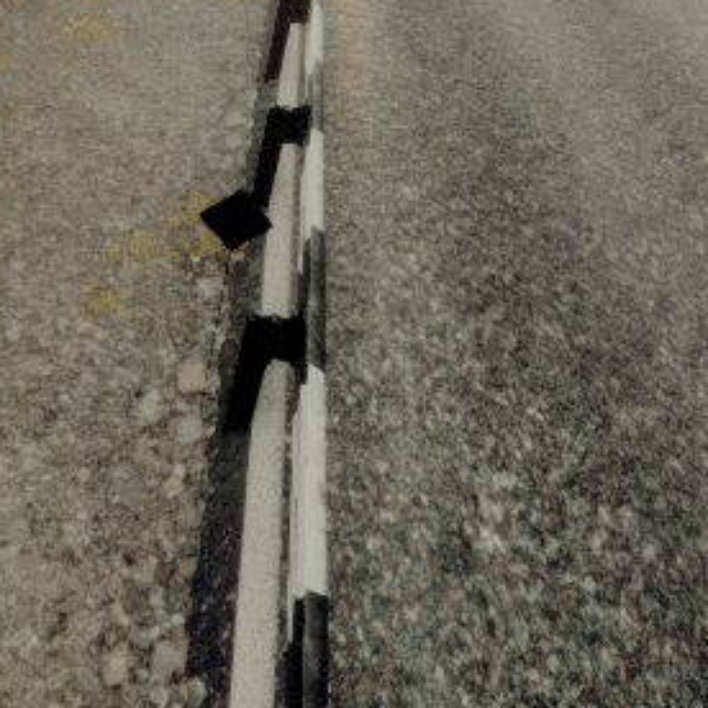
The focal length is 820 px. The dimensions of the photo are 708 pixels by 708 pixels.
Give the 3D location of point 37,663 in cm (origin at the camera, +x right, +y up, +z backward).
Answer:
(-127, -122, -326)

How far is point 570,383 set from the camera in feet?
16.1

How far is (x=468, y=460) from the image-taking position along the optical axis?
4.33 meters

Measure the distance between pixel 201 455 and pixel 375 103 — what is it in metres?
3.98

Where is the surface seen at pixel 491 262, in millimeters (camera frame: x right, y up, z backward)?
(865, 628, -5586)

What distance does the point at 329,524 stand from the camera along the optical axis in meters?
3.89

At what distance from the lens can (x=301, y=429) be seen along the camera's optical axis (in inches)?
133

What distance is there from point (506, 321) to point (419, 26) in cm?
450

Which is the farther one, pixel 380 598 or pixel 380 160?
pixel 380 160

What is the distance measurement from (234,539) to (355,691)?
2.60 feet

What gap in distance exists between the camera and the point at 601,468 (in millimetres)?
4490

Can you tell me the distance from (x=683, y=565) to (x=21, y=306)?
363cm

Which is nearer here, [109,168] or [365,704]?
[365,704]

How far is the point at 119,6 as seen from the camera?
7.76 m

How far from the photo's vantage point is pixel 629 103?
7885mm

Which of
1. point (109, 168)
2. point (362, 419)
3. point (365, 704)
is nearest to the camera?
point (365, 704)

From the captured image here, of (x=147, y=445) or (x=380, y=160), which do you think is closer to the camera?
(x=147, y=445)

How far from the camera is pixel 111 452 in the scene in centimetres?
404

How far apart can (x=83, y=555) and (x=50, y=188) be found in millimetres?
2853

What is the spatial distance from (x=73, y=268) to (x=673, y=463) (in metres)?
3.52

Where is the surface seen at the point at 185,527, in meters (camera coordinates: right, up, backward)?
(-0.80, -0.79, -3.84)

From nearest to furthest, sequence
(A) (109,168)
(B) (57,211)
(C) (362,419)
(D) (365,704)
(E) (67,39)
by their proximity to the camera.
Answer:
1. (D) (365,704)
2. (C) (362,419)
3. (B) (57,211)
4. (A) (109,168)
5. (E) (67,39)
